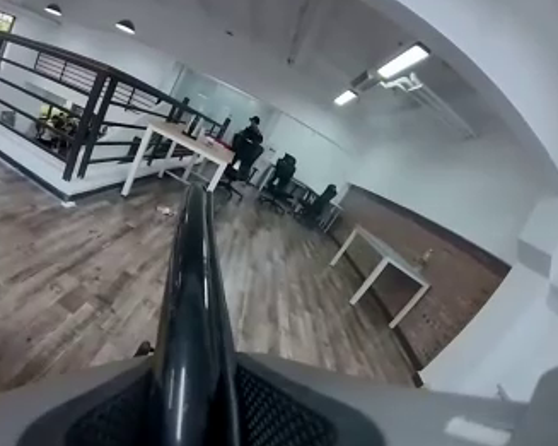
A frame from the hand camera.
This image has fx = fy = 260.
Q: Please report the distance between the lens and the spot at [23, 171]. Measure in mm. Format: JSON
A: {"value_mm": 1292}
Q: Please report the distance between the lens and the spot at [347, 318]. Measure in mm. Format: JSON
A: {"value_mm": 2695}
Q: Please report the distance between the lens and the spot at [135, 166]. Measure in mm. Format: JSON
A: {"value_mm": 1982}
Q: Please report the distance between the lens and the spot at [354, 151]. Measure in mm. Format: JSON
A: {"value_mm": 6188}
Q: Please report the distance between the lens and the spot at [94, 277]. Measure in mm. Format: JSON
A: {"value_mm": 1065}
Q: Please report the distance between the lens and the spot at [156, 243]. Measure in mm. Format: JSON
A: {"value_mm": 1714}
